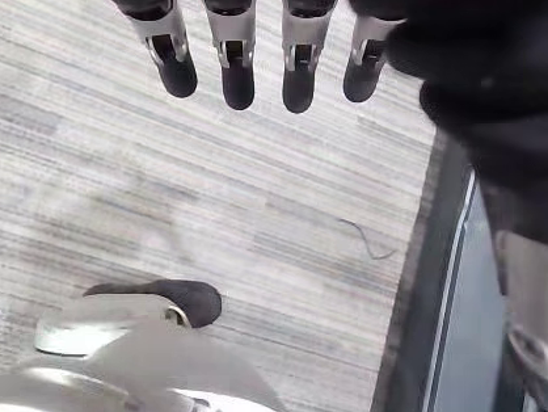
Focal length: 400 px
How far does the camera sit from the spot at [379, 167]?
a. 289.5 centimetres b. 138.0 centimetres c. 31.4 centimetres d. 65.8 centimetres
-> d. 65.8 centimetres
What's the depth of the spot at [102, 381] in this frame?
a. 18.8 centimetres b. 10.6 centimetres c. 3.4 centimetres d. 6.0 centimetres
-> a. 18.8 centimetres
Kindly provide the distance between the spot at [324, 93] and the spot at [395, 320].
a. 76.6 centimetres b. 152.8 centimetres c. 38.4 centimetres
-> c. 38.4 centimetres
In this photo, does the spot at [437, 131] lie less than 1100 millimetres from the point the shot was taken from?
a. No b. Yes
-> b. Yes
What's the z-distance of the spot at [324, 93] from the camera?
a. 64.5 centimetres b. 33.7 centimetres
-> a. 64.5 centimetres
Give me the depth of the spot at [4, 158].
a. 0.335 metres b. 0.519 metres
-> b. 0.519 metres
